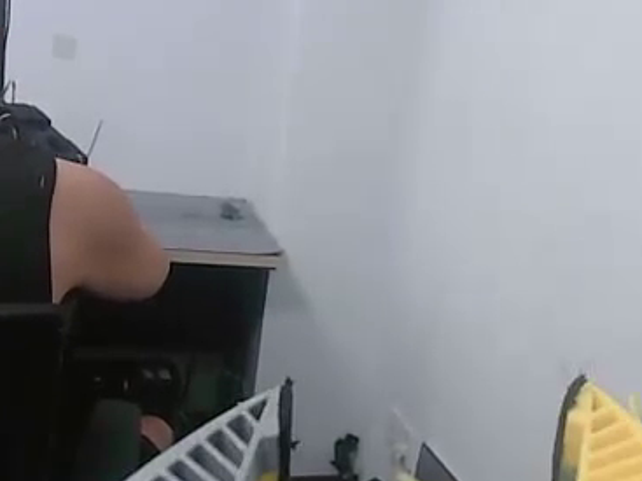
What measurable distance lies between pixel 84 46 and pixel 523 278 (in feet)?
3.605

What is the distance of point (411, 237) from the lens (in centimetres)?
161.9

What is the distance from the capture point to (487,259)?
135.5cm

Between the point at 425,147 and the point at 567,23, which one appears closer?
the point at 567,23

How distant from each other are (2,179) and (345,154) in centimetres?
105.4

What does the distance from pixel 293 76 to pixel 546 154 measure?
0.742 meters

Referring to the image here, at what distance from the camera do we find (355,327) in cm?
183.5

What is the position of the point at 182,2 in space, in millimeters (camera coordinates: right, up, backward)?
(-303, 524, -1790)

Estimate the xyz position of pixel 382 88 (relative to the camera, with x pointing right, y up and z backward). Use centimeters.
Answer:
(13.3, 33.1, -172.7)

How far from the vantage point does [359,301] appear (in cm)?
182.2

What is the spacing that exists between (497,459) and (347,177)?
0.732 metres

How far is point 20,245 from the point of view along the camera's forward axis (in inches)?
31.17

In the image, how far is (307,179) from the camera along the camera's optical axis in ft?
5.913

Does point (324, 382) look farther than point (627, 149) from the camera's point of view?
Yes

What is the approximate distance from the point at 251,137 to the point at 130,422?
919 millimetres

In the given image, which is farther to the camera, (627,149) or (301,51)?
(301,51)

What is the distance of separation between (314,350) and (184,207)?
445 mm

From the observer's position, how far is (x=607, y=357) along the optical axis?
104.8 cm

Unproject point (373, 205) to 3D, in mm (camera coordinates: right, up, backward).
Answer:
(118, 78, -1776)

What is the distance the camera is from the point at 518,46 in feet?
4.245

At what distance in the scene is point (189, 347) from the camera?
6.004 ft
